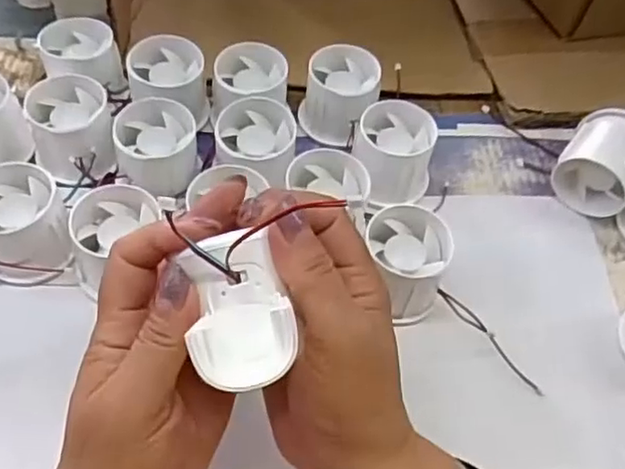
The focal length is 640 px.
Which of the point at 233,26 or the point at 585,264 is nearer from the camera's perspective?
the point at 585,264

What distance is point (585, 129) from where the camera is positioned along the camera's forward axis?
439 mm

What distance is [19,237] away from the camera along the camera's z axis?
0.354 metres

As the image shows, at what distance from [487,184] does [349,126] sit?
4.18 inches

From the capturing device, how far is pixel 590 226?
1.420ft

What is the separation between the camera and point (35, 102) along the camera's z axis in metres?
0.407

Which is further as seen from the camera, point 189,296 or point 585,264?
point 585,264

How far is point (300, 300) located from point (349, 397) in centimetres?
4.3

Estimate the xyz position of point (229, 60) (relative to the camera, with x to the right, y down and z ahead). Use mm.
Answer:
(-59, -124, 449)

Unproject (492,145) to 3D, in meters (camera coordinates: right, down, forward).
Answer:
(0.134, -0.066, 0.475)

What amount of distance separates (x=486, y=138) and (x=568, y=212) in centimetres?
8.4

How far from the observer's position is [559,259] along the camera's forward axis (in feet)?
1.380

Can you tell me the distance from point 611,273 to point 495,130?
134 mm

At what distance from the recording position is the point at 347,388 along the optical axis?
0.248 meters

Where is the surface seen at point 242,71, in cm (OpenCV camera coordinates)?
(-4.9, -11.5, 44.8)

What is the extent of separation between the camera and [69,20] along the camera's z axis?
0.449 meters

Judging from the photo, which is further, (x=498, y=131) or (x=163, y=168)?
(x=498, y=131)

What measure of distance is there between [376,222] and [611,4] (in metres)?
0.297

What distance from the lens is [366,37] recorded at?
1.823 ft

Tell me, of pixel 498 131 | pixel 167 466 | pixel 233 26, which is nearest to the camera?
pixel 167 466

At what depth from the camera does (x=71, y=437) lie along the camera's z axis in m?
0.246

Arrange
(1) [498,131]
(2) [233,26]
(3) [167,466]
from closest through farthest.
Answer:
(3) [167,466], (1) [498,131], (2) [233,26]

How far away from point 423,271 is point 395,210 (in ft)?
0.135
